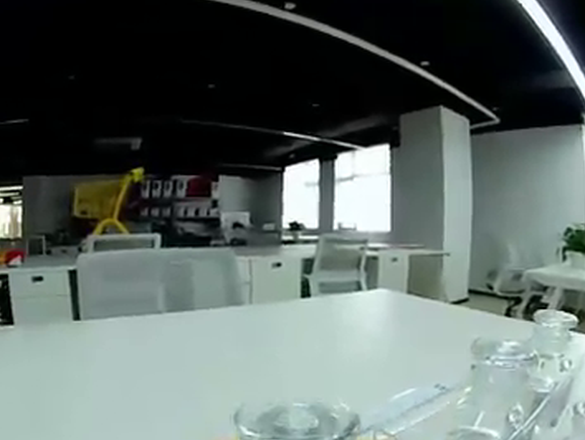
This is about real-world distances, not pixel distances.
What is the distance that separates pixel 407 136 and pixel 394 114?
56.5cm

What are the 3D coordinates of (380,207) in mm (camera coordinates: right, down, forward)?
(1295, -201, 5040)

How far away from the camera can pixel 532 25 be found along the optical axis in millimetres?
1881

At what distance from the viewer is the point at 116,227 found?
2.145 meters

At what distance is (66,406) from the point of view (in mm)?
317

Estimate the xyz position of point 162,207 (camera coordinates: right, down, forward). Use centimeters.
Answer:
(-196.9, -23.1, 508.4)

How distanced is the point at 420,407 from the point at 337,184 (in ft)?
17.391

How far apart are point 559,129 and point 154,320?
16.572ft

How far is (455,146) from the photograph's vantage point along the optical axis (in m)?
3.873

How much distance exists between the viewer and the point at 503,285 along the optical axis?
8.340ft

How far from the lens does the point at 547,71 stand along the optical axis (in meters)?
2.809

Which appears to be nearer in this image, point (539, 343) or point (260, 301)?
point (539, 343)

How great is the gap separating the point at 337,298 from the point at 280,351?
0.469m

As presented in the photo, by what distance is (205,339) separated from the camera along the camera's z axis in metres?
0.609

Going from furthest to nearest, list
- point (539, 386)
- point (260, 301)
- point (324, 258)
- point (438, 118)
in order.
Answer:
1. point (438, 118)
2. point (324, 258)
3. point (260, 301)
4. point (539, 386)

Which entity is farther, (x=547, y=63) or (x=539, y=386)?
(x=547, y=63)

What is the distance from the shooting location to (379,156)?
513.9 centimetres

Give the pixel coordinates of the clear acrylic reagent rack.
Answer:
(418, 402)
